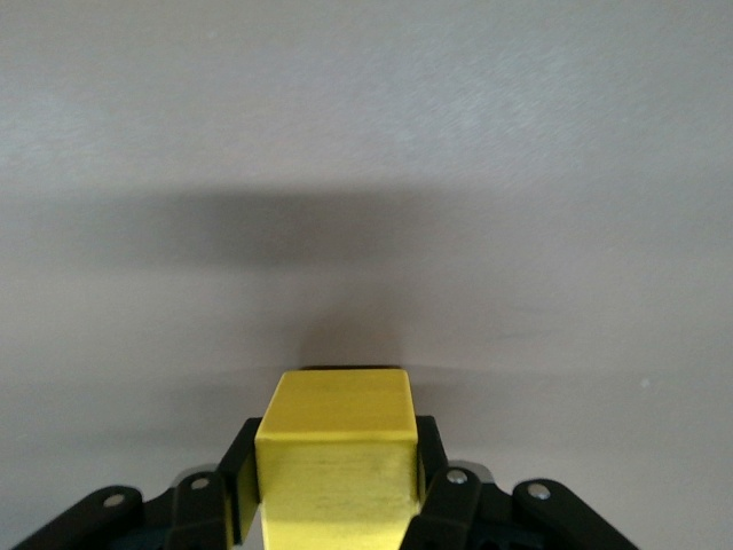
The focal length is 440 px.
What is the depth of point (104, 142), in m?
0.163
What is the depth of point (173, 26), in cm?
15.2
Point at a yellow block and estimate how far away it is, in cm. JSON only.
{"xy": [337, 435], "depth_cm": 13.5}
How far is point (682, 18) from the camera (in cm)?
14.5
